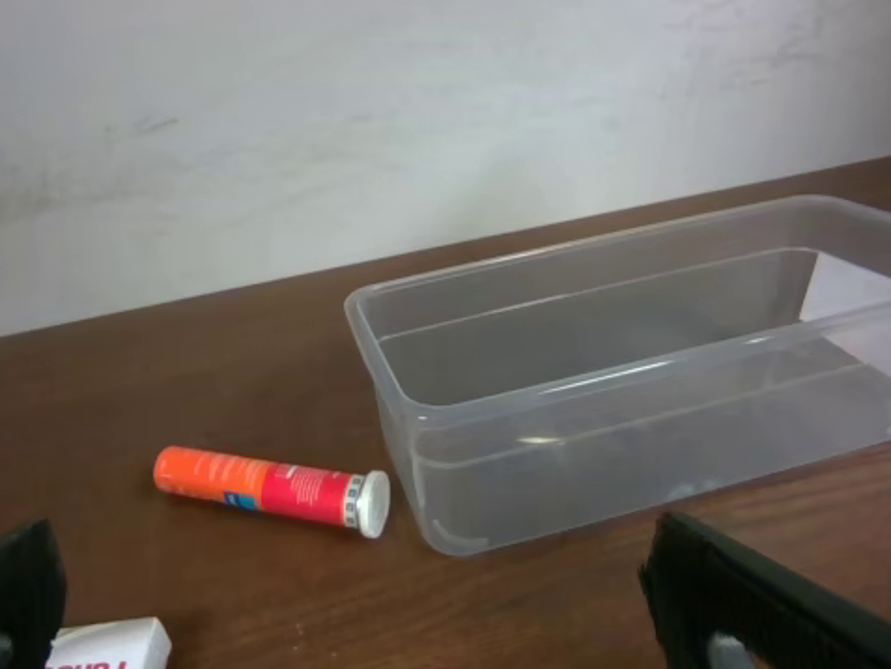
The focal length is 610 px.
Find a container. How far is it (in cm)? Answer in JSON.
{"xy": [617, 370], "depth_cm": 26.5}
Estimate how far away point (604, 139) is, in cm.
64.8
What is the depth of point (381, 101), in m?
0.584
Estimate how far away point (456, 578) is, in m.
0.292
